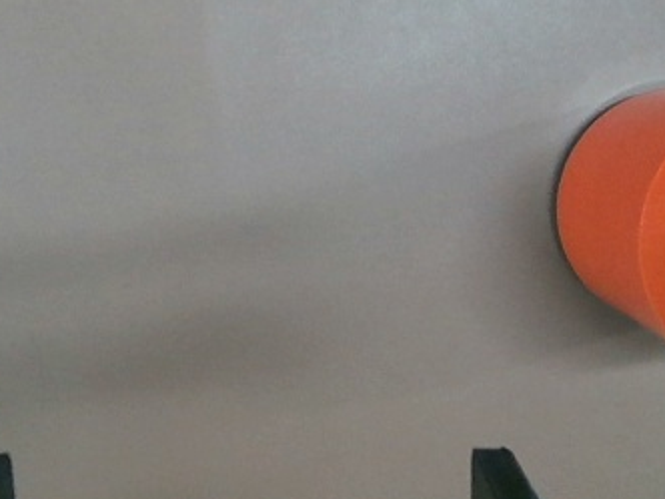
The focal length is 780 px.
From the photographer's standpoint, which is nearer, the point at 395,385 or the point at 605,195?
the point at 605,195

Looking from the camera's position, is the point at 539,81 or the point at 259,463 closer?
the point at 539,81

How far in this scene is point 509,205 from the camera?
2.083ft

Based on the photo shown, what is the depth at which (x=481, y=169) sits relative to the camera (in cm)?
62.9

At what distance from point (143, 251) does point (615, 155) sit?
372mm

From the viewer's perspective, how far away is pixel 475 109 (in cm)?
61.9

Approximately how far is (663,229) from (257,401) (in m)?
0.359

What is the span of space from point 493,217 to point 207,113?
0.811ft

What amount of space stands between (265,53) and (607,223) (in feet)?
0.940

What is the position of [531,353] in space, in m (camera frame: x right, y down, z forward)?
(0.164, 0.085, 0.660)

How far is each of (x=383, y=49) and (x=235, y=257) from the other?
0.208m

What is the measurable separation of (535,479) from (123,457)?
0.353m

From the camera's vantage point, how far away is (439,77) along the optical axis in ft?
2.011

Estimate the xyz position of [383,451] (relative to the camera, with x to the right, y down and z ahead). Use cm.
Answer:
(4.2, 17.0, 67.7)

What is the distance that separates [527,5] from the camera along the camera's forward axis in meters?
0.602

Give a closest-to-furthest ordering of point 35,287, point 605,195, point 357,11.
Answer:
point 605,195
point 357,11
point 35,287

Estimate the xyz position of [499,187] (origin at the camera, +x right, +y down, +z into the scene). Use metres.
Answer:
(0.134, -0.051, 0.632)

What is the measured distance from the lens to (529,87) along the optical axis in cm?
61.6

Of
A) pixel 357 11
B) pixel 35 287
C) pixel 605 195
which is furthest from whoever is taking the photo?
pixel 35 287

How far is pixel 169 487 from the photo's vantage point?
68.3 cm

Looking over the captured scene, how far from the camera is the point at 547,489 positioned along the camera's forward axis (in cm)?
68.5

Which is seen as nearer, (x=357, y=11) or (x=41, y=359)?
(x=357, y=11)

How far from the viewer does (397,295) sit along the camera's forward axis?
0.649 metres
